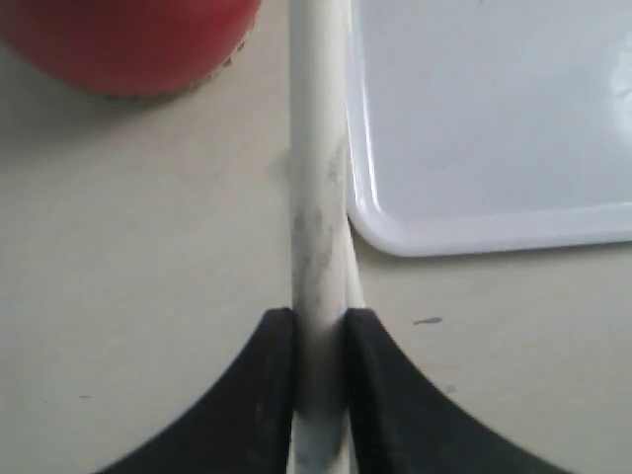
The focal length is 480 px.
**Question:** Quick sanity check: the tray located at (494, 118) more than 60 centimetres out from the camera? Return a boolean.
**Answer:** False

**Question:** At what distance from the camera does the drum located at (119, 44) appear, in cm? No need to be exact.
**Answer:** 19 centimetres

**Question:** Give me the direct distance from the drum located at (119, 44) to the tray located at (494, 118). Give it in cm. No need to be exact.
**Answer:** 18 centimetres

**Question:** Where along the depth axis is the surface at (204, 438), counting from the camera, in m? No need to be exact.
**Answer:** 0.07 metres

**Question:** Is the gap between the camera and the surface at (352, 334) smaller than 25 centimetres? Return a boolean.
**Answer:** True

